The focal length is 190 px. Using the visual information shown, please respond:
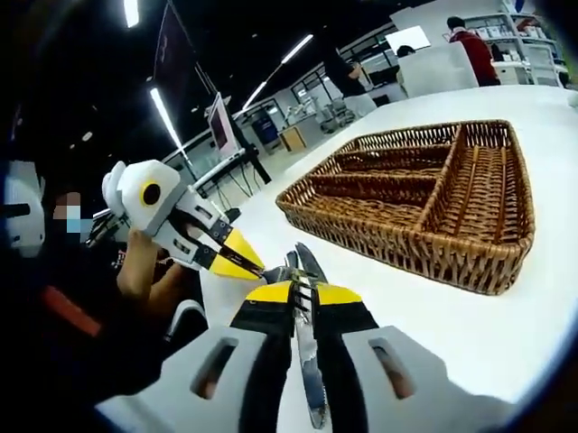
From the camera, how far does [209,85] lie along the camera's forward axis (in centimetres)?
69.3

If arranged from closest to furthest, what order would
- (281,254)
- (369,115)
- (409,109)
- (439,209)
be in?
(439,209) < (281,254) < (409,109) < (369,115)

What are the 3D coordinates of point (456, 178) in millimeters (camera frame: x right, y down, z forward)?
(204, -32, 184)

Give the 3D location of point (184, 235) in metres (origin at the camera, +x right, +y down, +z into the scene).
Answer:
(-0.125, 0.036, 0.182)

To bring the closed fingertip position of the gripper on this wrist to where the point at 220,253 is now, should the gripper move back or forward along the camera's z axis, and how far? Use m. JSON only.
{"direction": "forward", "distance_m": 0.042}

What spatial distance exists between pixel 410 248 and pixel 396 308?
0.163 ft

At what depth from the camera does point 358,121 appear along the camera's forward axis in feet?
2.778

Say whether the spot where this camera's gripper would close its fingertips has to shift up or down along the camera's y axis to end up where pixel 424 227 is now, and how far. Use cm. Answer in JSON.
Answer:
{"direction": "up", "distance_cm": 3.5}

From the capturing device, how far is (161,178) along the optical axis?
0.507ft

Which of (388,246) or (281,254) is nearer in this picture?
(388,246)

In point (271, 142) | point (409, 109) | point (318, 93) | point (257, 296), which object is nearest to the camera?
point (257, 296)

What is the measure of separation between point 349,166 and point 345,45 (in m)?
5.727

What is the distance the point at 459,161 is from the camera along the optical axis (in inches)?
7.48

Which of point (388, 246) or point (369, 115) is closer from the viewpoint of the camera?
point (388, 246)

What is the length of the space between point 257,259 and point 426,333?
0.518 feet

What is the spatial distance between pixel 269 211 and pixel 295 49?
16.046 feet

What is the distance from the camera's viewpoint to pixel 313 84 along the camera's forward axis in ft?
16.255

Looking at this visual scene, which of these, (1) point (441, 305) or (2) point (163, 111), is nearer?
(1) point (441, 305)

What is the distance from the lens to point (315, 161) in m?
0.605

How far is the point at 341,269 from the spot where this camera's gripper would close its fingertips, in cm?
7.7

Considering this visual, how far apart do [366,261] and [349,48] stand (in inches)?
232.21

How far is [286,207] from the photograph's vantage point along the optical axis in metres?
0.302

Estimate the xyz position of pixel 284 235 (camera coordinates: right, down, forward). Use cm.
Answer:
(-2.4, 5.5, 32.2)

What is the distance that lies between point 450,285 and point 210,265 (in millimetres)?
215

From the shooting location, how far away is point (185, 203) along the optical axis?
0.186 m

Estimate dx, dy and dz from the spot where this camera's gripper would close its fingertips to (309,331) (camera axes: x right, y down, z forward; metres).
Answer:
(-0.002, 0.055, 0.010)

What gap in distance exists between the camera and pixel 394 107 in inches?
30.64
